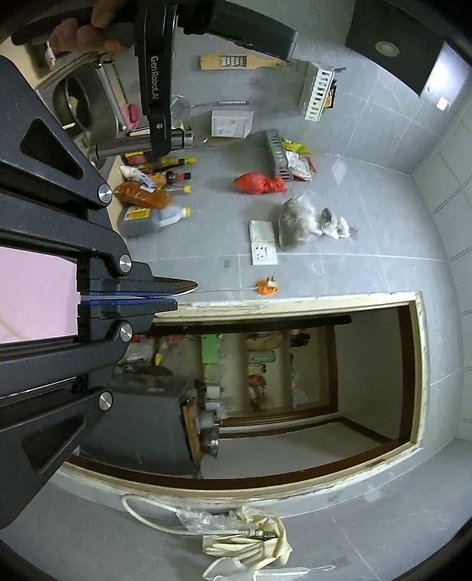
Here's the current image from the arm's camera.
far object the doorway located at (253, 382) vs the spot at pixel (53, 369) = The doorway located at (253, 382)
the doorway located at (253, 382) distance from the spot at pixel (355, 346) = 1.0m
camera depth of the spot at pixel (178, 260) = 0.8m
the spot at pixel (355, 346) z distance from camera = 1.8m
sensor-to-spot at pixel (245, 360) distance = 2.0m
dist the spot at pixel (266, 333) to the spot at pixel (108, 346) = 1.9m
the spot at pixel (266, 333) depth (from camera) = 1.9m
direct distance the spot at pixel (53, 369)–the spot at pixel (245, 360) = 2.0m
